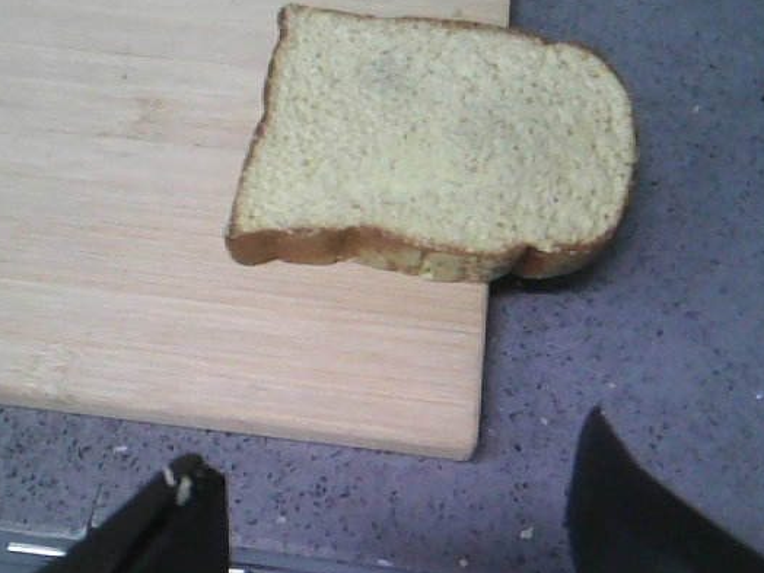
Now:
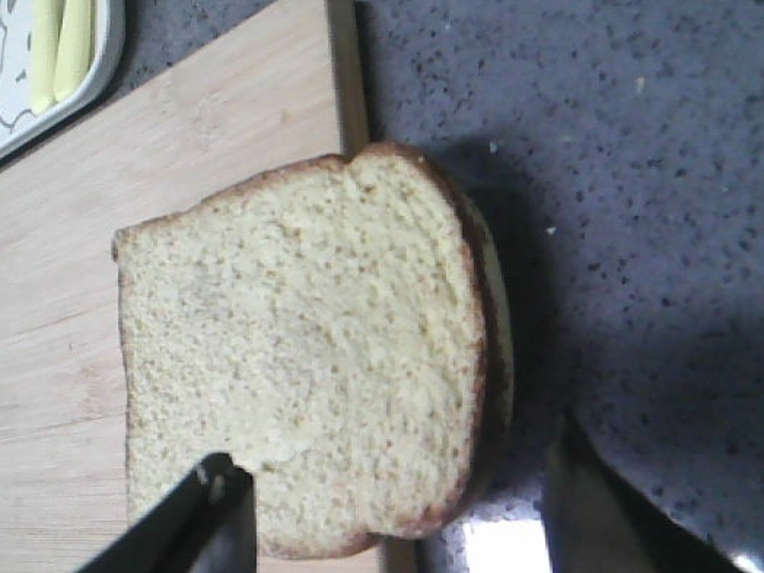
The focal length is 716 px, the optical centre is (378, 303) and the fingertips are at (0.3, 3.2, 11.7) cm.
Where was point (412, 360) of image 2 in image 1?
[582, 160]
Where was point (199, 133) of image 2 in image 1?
out of view
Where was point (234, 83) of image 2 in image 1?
out of view
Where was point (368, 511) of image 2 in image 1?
[529, 234]
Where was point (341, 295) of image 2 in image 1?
[531, 109]
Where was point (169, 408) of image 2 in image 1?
[321, 134]
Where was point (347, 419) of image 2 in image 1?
[522, 179]
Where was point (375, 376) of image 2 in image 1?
[551, 161]
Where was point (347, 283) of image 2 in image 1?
[537, 105]
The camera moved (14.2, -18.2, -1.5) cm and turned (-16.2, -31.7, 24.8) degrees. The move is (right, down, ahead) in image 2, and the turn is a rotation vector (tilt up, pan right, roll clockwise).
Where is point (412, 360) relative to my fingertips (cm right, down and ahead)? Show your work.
Same point in image 1: (582, 160)
Lens distortion: small
With the camera's turn undone = (582, 160) rotated by (16.2, 31.7, -24.8) degrees = (1026, -422)
Parallax in y = -422 - 360 = -782 px
Pixels from centre = -422 - 303 = -725 px
Depth = (focal length * move down - pixels from centre * move ahead) / parallax = (716 * (-18.2) - (-725) * (-1.5)) / (-782) = (-13031.2 - 1087.5) / (-782) = -14118.7 / (-782) = 18.1 cm
Right of the camera = (x - centre x) * depth / focal length = (412 - 378) * 18.1 / 716 = 0.9 cm
Down from the camera = (y - centre y) * depth / focal length = (360 - 303) * 18.1 / 716 = 1.4 cm
From the fingertips = (right, down, depth) - fingertips = (0.9, 1.4, 18.1) - (0.3, 3.2, 11.7) = (0.6, -1.8, 6.4) cm
If I closed now, would that point be between the fingertips? no
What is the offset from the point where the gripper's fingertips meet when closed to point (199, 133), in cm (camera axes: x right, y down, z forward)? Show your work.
Same point in image 1: out of view, so can't triangulate
Estimated depth ~ 26.9 cm
Right of the camera = (x - centre x) * depth / focal length = (199 - 378) * 26.9 / 716 = -6.7 cm
Down from the camera = (y - centre y) * depth / focal length = (133 - 303) * 26.9 / 716 = -6.4 cm
From the fingertips = (right, down, depth) - fingertips = (-6.7, -6.4, 26.9) - (0.3, 3.2, 11.7) = (-7.0, -9.6, 15.2) cm
If I closed now, would that point be between the fingertips? no
